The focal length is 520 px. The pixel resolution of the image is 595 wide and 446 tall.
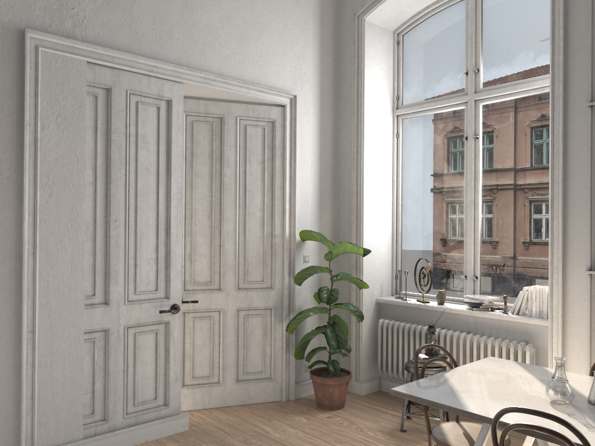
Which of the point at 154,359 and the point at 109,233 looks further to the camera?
the point at 154,359

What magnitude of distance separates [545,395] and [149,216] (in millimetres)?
2946

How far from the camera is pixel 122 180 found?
3.85 m

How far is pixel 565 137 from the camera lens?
3708 mm

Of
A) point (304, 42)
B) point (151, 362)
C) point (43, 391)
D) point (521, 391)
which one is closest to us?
point (521, 391)

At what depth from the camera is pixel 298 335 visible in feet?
16.5

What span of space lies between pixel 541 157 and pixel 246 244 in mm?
2682

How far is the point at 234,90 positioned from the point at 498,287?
291cm

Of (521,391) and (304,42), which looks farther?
(304,42)

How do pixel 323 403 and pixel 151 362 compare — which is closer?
pixel 151 362

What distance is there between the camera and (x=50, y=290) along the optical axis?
11.5ft

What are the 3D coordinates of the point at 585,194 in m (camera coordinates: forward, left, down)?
(3.61, -2.02, -0.23)

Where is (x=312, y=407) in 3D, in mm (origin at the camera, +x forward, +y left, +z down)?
(4717, -141, 1653)

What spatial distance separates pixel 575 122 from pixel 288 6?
9.13 feet

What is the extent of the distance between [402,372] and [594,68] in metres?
3.01

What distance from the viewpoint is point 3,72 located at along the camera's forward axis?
10.8ft

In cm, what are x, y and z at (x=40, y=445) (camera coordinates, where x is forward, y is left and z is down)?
(346, 172, 146)

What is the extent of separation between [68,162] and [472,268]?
3500 millimetres

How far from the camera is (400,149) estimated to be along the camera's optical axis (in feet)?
17.7

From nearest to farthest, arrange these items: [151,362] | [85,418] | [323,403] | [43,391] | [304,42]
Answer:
1. [43,391]
2. [85,418]
3. [151,362]
4. [323,403]
5. [304,42]

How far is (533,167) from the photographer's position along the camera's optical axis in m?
4.38

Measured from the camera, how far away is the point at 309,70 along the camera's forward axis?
5121 millimetres

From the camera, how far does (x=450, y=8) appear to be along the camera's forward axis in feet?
16.4
